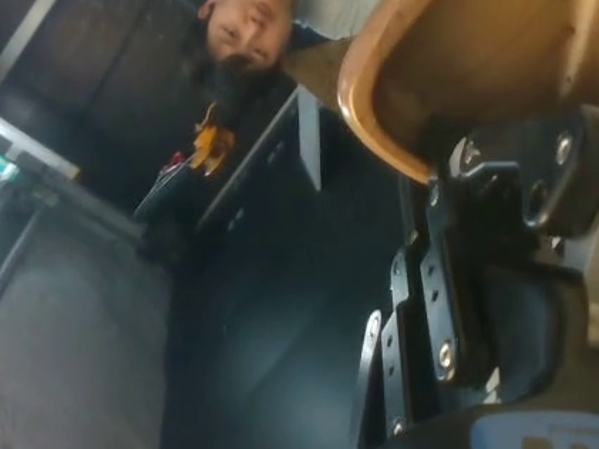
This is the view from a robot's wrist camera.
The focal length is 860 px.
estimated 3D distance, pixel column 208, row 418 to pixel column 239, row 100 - 1.5 metres.
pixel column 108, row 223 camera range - 4.7 metres.
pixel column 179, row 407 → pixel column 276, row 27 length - 2.0 metres.
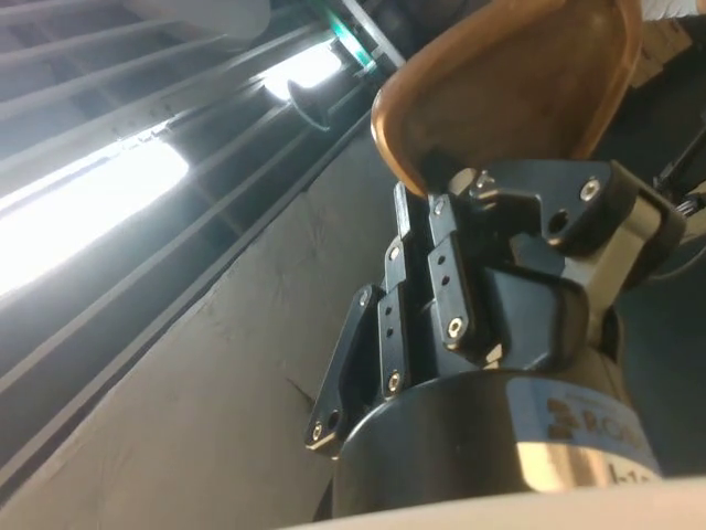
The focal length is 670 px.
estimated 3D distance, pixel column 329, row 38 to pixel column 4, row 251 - 3.0 metres.
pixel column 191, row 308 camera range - 2.3 metres.
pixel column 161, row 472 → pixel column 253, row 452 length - 0.4 metres.
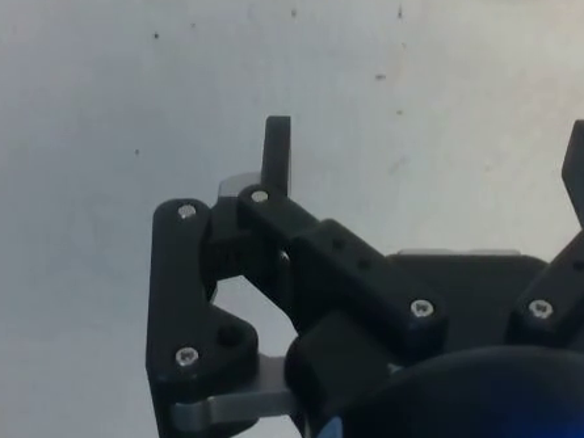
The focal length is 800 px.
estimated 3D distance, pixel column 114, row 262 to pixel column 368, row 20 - 0.2 metres.
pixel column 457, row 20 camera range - 0.4 metres.
